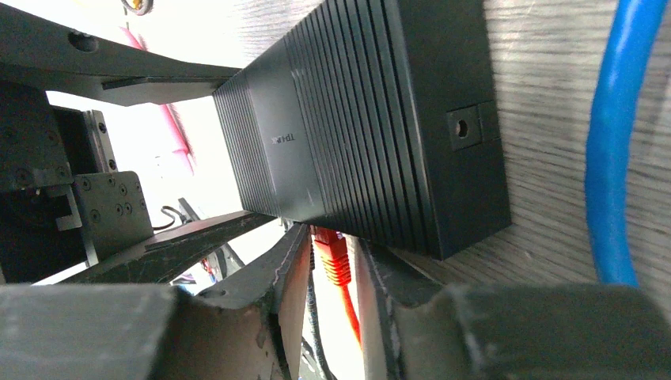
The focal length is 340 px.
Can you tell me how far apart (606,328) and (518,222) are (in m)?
0.063

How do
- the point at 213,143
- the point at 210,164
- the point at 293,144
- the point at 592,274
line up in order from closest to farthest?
the point at 592,274, the point at 293,144, the point at 213,143, the point at 210,164

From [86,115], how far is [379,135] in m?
0.169

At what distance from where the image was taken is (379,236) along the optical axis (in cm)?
9.7

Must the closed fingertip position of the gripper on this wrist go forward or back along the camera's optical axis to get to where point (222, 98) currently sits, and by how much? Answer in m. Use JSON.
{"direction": "forward", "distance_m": 0.020}

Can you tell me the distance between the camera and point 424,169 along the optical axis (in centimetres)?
7.6

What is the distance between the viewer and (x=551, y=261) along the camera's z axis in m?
0.086

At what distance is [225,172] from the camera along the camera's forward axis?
31.1 centimetres

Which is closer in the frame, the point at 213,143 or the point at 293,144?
the point at 293,144

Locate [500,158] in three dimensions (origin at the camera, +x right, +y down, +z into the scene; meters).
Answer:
(0.041, -0.008, 0.086)

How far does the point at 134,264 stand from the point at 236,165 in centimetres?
6.7

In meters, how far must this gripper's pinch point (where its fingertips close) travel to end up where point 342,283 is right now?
0.027

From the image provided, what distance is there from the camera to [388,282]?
0.272ft

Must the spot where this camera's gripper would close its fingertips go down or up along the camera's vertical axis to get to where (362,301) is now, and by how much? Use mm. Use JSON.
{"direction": "down", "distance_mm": 20}

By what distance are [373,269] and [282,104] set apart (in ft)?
0.219

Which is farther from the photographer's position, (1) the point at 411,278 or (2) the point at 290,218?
(2) the point at 290,218

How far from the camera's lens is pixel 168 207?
0.609m

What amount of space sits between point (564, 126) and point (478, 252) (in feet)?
0.147

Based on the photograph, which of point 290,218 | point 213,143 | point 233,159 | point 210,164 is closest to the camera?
point 290,218

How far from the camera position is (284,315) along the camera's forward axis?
0.276 feet

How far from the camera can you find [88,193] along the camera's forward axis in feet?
0.500

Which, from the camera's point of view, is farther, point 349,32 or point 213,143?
point 213,143

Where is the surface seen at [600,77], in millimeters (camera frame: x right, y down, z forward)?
(45, -19, 57)

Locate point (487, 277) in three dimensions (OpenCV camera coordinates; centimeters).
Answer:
(4.6, 2.6, 10.4)

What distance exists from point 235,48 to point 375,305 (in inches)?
7.28

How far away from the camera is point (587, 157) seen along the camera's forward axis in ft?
0.205

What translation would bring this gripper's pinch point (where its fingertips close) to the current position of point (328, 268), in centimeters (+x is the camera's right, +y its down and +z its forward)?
(-0.1, 1.9, 0.7)
